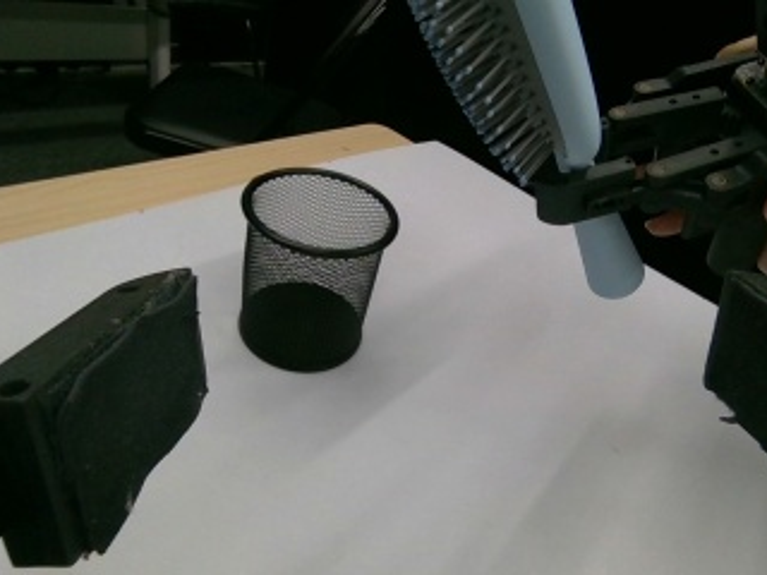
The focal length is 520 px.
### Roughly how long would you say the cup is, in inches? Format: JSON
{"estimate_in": 5.0}

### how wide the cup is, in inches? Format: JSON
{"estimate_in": 3.0}

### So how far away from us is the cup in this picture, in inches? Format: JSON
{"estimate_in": 13.7}

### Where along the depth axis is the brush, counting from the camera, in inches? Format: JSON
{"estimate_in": 6.3}

